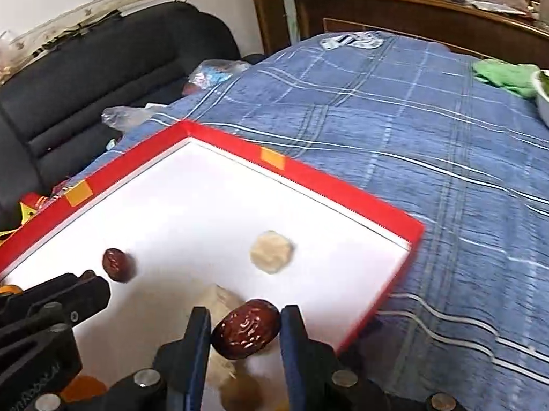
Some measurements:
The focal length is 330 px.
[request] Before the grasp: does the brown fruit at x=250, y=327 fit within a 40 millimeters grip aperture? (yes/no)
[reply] yes
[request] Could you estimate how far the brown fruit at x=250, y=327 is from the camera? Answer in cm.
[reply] 11.4
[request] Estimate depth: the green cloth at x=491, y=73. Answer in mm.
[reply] 359
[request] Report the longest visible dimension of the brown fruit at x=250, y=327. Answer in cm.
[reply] 2.7
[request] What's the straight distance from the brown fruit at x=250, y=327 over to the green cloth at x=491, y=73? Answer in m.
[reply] 0.539
